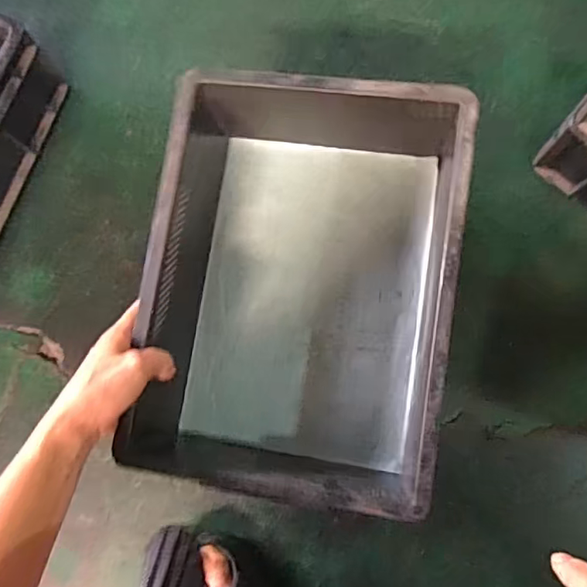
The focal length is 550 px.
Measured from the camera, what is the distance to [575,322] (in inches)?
22.83

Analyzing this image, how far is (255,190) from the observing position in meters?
0.56

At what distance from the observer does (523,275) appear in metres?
0.58

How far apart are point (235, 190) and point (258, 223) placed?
0.148 feet

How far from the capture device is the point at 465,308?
0.59m

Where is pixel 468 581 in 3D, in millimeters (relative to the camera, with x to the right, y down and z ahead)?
(180, 296, 567)

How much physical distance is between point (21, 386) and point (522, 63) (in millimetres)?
662

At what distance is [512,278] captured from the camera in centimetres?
57.9

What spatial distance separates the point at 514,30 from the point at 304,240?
356mm

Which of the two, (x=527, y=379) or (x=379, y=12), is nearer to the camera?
(x=527, y=379)

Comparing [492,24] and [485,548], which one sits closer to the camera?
[485,548]

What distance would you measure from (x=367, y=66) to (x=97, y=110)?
0.31 m

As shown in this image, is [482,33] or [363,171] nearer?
[363,171]

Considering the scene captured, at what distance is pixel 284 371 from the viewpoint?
0.54 m

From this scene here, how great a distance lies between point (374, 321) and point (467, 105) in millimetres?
210

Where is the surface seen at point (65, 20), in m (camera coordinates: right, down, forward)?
(-0.261, -0.313, 0.637)

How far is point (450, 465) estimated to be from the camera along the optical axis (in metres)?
0.59

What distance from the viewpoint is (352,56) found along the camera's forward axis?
631 mm

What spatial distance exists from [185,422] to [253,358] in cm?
9.1

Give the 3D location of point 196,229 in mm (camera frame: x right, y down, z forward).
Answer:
(-97, -65, 558)

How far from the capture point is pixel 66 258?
2.044ft
